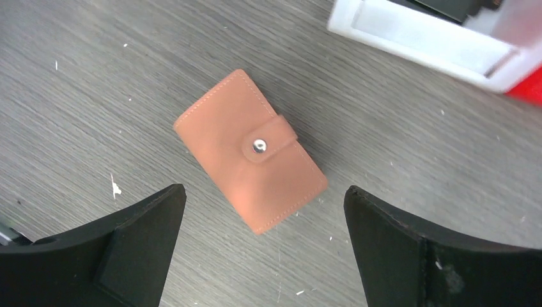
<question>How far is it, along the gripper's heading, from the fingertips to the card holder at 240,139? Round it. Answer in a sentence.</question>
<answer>Moving straight along its axis, the tool tip reaches the level of the card holder at 240,139 after 5 centimeters.</answer>
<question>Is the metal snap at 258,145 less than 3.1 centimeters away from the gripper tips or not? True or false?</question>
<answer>false</answer>
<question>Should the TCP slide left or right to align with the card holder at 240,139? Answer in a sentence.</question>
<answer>The lateral correction needed for the card holder at 240,139 is to the left.</answer>
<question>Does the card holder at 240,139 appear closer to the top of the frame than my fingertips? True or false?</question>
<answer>True.</answer>
